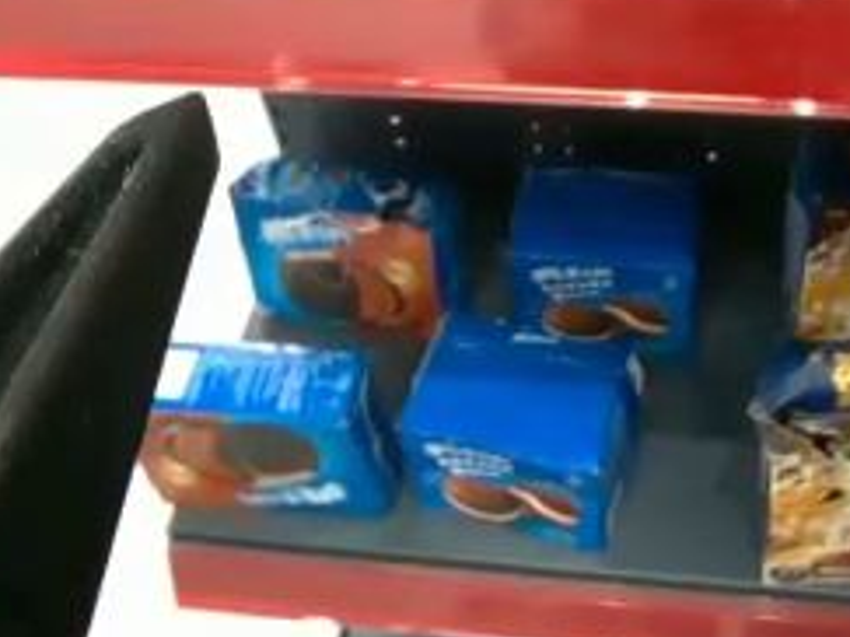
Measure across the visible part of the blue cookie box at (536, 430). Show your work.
Actual size: about 11.4 cm
Edges: (409, 399), (626, 453)
Size in the image = sqrt((626 - 409)^2 + (453 - 399)^2) = 224 px
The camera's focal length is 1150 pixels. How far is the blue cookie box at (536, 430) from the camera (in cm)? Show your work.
Distance = focal length * actual size / size in the image = 1150 * 11.4 / 224 = 58.5 cm
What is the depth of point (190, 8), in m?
0.323
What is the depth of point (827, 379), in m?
0.506
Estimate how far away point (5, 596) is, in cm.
7.9
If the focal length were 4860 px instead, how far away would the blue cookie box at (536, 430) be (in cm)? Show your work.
Distance = focal length * actual size / size in the image = 4860 * 11.4 / 224 = 247.3 cm
